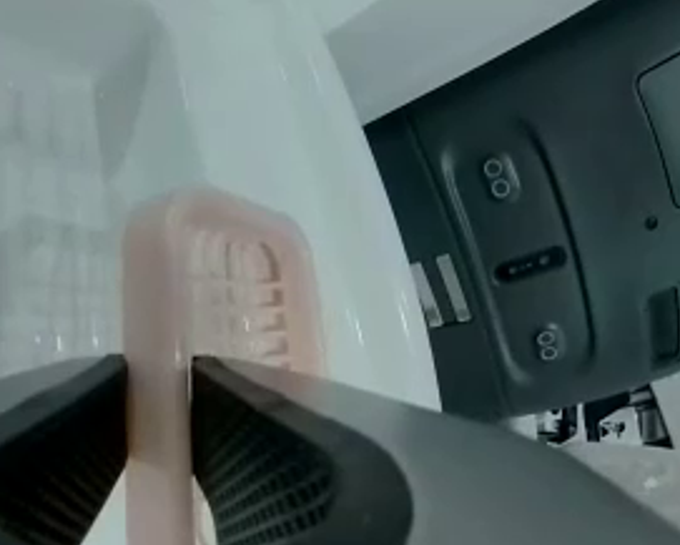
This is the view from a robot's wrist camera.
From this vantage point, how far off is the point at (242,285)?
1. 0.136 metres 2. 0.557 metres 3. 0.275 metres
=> 1.
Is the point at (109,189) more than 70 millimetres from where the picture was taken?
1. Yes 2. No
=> 1.
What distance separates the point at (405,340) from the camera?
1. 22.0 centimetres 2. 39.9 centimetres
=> 1.
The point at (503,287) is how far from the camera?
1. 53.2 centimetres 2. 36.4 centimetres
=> 1.
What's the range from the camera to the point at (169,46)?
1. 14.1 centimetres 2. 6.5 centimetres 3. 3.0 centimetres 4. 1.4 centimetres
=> 1.
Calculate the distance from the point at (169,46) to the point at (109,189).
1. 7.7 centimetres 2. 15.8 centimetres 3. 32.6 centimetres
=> 1.
